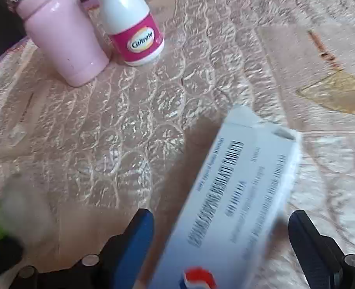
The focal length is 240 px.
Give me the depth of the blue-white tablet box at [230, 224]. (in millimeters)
108 millimeters
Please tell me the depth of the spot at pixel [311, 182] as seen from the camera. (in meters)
0.120 meters
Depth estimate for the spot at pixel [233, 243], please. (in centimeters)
10.4 centimeters
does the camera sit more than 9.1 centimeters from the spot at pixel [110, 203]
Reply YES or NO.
YES
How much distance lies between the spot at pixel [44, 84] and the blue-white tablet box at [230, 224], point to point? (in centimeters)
34.0 centimeters
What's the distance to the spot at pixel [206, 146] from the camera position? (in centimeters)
15.9 centimeters
